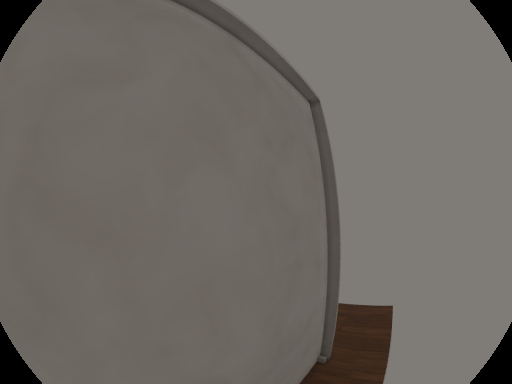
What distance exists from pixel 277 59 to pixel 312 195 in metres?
1.175

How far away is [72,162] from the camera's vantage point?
0.886 ft

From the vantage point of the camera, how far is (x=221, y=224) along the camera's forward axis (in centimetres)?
64.9

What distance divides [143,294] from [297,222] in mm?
961

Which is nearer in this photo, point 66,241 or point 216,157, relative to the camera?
point 66,241

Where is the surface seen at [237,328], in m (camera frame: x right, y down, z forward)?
(-0.084, 0.617, 0.609)

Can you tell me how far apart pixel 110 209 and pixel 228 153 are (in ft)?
1.676

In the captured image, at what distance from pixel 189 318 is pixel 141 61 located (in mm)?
965

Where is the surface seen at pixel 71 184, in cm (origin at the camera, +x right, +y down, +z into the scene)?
(-48.5, -2.0, 26.7)

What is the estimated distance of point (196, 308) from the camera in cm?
49.7

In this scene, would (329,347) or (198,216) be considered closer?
(198,216)

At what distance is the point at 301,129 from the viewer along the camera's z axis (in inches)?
55.08

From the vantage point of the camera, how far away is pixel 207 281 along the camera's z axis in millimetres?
557

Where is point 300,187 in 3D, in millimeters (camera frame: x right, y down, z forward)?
(318, -32, 1207)

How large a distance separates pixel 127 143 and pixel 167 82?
301 millimetres

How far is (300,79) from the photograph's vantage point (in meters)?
1.362

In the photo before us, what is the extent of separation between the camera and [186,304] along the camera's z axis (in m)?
0.474

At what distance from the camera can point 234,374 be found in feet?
1.700

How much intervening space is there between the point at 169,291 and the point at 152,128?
53.3 cm

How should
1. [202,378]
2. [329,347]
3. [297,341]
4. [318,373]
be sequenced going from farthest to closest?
[329,347] > [318,373] > [297,341] > [202,378]

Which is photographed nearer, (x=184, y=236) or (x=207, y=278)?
(x=184, y=236)

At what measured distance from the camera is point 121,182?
388 millimetres

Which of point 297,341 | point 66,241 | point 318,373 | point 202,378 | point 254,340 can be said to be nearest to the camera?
point 66,241
